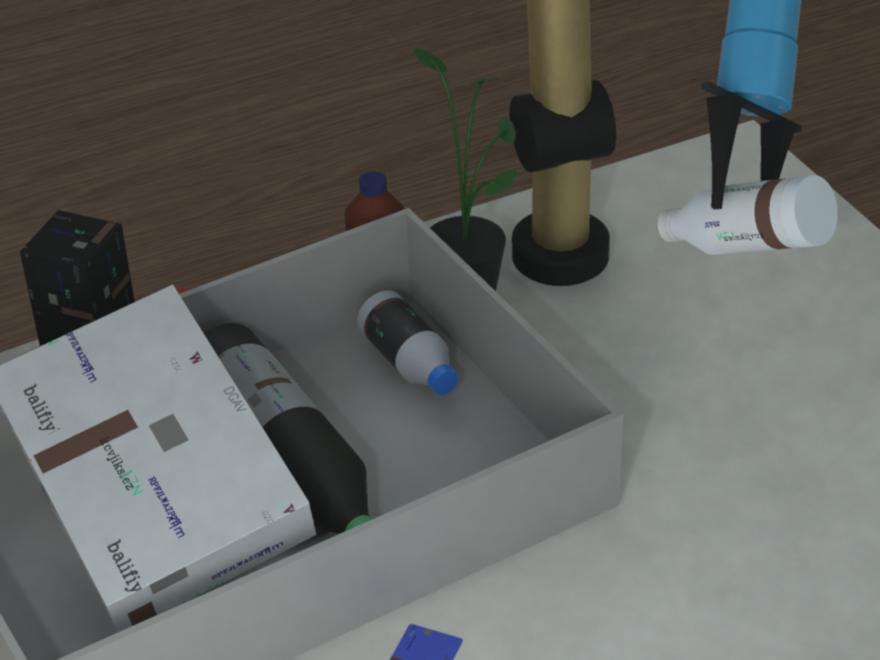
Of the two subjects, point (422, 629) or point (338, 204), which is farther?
point (338, 204)

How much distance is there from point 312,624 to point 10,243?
2224mm

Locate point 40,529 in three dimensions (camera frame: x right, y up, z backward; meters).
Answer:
(-0.392, -0.196, -1.868)

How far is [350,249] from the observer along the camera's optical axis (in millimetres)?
2045

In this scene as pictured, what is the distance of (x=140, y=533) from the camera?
66.00 inches

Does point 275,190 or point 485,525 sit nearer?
point 485,525

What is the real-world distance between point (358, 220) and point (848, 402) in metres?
0.557

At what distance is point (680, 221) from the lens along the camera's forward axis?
5.537 ft

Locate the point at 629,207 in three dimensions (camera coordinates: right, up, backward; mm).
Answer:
(225, 146, -2265)

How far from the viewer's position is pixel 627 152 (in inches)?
155.96

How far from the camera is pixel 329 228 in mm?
3784

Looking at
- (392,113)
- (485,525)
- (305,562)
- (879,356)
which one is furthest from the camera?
(392,113)

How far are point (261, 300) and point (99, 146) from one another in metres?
2.119

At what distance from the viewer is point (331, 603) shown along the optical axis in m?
1.722

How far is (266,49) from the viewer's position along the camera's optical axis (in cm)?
432.1

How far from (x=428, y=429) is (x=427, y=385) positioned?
0.069 meters

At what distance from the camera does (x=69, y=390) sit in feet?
5.821

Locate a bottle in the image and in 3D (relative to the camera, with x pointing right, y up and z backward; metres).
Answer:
(756, 216), at (0.268, 0.096, -1.613)
